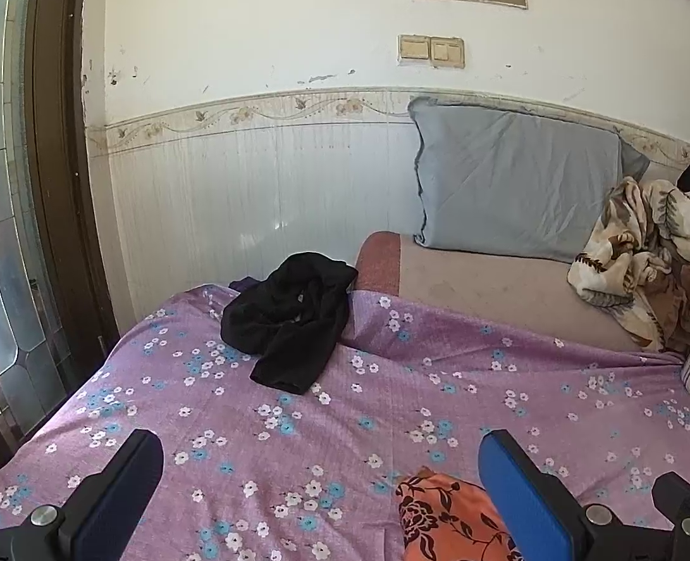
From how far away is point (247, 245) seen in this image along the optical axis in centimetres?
111.4

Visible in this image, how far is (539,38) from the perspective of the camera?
81.5 cm

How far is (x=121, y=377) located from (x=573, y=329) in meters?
0.965

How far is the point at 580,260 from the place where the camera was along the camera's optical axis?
77.5 cm

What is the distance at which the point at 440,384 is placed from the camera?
0.697 m

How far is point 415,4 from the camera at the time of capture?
83.6 centimetres

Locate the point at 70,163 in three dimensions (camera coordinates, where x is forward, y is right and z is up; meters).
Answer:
(0.928, -0.818, 0.385)

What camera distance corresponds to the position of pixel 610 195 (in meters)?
0.791

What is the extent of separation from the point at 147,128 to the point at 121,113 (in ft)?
0.426

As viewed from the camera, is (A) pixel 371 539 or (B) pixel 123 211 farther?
(B) pixel 123 211

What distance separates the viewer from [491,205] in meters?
0.855

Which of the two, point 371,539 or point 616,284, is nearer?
point 371,539

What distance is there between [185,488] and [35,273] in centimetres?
79.9

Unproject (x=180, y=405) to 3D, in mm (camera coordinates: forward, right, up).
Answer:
(624, -294, -219)

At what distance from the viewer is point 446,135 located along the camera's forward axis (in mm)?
852

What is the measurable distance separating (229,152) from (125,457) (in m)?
1.065

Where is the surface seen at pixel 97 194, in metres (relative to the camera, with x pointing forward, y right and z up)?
(1.045, -0.782, 0.298)

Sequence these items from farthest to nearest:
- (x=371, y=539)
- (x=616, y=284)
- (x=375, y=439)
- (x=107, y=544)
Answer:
(x=616, y=284) > (x=375, y=439) > (x=371, y=539) > (x=107, y=544)

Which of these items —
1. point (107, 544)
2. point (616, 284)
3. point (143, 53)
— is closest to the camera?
point (107, 544)

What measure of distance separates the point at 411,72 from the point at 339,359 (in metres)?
0.742

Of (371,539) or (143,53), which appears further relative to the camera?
(143,53)

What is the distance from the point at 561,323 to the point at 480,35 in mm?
751

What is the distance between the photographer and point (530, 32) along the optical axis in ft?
2.669
